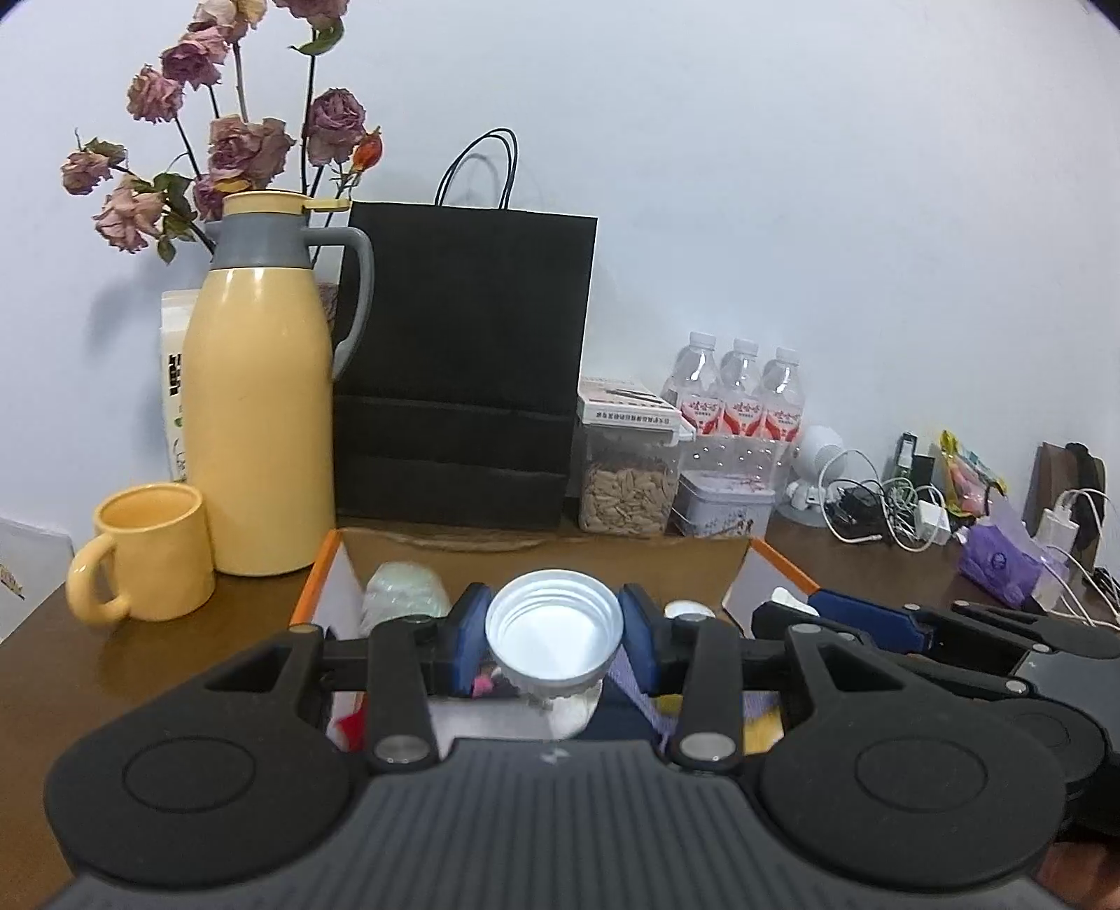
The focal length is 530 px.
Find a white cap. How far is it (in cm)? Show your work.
Location: (552, 630)
Opposite edges: (488, 648), (623, 618)
Apparent span = √((623 - 488)² + (648 - 618)²) = 138 px
Real span ≈ 3.5 cm
Depth = focal length × real span / apparent span = 530 × 3.5 / 138 = 13.4 cm
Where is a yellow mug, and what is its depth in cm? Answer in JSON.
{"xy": [150, 552], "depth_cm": 27.9}
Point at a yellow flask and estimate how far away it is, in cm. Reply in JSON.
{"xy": [258, 399], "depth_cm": 34.8}
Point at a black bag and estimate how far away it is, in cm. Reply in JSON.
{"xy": [461, 365], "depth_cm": 50.4}
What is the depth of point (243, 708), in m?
0.061
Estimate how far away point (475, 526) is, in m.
0.540
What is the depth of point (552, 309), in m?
0.491
